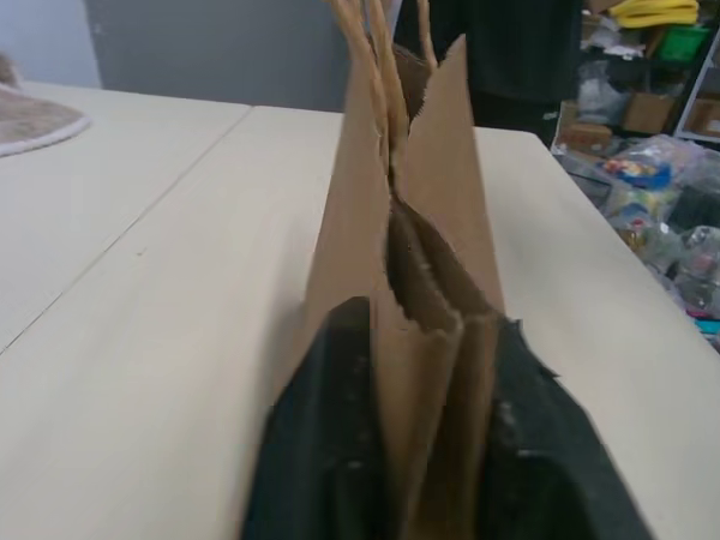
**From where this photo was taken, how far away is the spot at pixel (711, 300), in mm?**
The camera is 1155 mm from the spot at pixel (711, 300).

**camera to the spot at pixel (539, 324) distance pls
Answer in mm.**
Around 294 mm.

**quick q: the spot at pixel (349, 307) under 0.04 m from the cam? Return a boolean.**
False

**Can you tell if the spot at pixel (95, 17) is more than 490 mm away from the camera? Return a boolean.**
True

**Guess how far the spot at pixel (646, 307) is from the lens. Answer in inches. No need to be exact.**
Around 13 in.

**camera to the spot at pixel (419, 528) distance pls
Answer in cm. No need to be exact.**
The depth is 6 cm.

